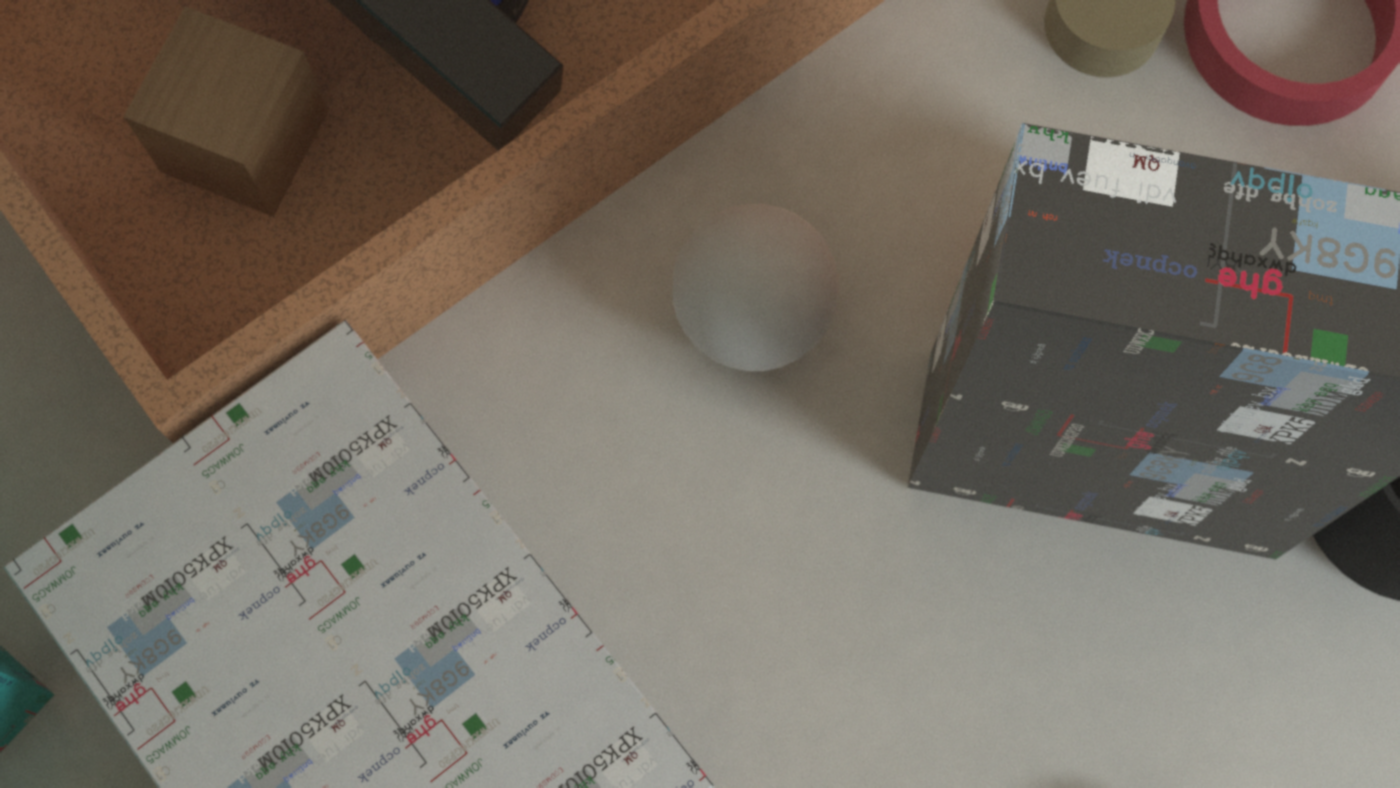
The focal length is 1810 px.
Operator: Find the depth of the box located at (x=1169, y=346). (Unit: cm) Just the number.
Robot: 53.2
Operator: camera to pixel (x=1375, y=205) distance pls
(Unit: cm) Just the number.
Robot: 53.7
Operator: Could you figure out which of pixel (x=621, y=172) and pixel (x=61, y=552) is farther away?
Robot: pixel (x=621, y=172)
Operator: How far does pixel (x=916, y=374) lie from the point of view of this shot (cm)? Just the number.
Robot: 75.0
